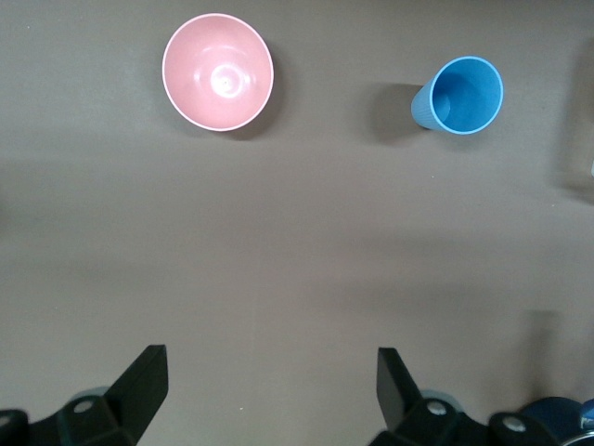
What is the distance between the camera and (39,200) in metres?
0.515

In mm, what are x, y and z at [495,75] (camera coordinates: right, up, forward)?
(216, 164, 392)

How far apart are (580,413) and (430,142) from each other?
1.466 feet

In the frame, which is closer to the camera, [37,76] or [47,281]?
[37,76]

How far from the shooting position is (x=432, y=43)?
0.483 metres

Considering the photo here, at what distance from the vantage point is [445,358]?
22.51 inches

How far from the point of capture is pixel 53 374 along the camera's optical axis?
0.568 metres

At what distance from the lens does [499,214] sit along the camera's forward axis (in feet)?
1.735

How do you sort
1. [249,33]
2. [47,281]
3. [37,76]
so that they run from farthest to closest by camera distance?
[47,281]
[37,76]
[249,33]

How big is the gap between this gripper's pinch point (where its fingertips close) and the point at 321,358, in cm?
43.5

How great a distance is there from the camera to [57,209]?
1.700 ft

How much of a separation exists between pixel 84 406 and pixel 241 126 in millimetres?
438

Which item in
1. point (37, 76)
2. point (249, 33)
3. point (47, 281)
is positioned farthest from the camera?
point (47, 281)

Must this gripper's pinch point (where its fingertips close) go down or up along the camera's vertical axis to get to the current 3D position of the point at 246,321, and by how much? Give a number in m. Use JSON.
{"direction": "down", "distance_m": 0.089}

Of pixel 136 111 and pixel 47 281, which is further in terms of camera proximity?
pixel 47 281

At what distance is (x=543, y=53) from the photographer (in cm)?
48.7

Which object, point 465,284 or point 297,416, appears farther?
point 297,416

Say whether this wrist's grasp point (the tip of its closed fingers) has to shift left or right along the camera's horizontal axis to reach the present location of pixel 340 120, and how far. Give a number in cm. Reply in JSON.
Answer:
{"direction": "right", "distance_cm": 6.8}

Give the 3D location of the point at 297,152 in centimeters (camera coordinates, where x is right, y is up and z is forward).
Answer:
(-0.3, 10.1, 50.8)

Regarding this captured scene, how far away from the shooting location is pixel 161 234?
52.6cm

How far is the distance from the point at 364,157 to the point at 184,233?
283 millimetres

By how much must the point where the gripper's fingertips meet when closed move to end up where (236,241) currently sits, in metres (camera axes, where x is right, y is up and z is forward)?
(-0.082, 0.035, 0.366)

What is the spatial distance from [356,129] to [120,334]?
47.5 cm

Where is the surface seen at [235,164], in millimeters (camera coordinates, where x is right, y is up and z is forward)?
(-91, 84, 510)

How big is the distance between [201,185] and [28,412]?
0.470 meters

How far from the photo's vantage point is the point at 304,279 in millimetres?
543

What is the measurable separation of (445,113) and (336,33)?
184 millimetres
